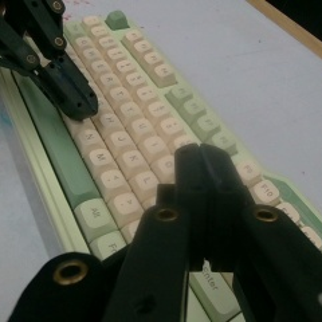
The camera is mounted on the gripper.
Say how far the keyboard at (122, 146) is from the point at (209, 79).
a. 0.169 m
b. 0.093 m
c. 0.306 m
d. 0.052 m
a.
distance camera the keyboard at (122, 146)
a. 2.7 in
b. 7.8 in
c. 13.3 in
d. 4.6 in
b.
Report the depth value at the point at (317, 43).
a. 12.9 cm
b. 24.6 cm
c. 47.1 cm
c.
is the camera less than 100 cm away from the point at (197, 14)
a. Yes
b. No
a.
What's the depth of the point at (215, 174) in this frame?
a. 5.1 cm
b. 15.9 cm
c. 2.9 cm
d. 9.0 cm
d.
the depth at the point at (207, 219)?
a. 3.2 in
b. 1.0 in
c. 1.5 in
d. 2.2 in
a.
